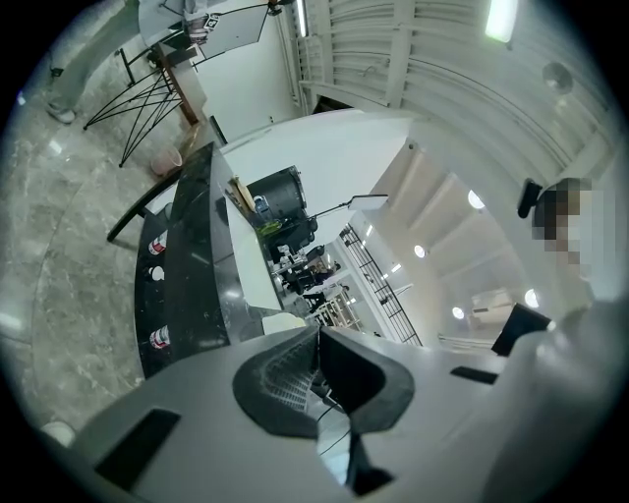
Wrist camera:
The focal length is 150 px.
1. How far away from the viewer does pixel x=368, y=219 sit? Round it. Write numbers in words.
Seven hundred thirty-eight centimetres
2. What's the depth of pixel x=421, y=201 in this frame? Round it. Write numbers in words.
Five hundred forty-seven centimetres
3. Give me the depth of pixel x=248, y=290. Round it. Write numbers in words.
Thirty-six centimetres
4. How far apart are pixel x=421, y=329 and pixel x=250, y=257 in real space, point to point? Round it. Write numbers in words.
Seven hundred fifty-four centimetres
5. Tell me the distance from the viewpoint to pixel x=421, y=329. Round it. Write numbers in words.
Five hundred twenty-four centimetres
